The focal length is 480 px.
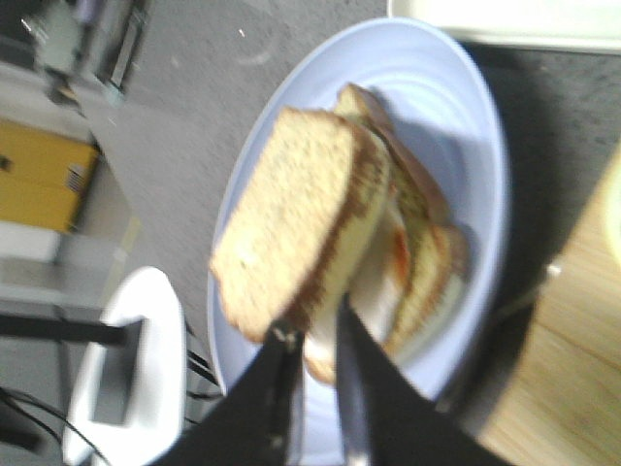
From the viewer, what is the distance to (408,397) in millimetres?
78

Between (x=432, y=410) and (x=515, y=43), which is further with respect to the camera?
(x=515, y=43)

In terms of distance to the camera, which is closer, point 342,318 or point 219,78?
point 342,318

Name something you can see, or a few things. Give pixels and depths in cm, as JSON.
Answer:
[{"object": "bread", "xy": [286, 215], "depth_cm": 20.3}]

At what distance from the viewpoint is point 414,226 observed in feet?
0.629

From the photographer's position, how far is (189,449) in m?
0.065

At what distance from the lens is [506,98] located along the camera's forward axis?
199 millimetres

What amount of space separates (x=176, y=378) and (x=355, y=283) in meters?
0.612

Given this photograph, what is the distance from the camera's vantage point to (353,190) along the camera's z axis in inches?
6.91

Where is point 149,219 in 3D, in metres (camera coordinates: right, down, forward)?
(-0.176, -0.002, 0.535)

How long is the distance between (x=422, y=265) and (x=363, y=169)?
0.044 m

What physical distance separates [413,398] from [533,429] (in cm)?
9.5

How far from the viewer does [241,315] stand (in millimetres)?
211

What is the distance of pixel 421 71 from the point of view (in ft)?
0.729

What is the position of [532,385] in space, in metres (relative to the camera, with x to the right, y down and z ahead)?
(0.070, 0.051, 0.151)

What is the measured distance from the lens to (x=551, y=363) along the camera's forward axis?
147 mm

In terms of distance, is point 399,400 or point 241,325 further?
point 241,325

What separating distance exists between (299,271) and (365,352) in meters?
0.093
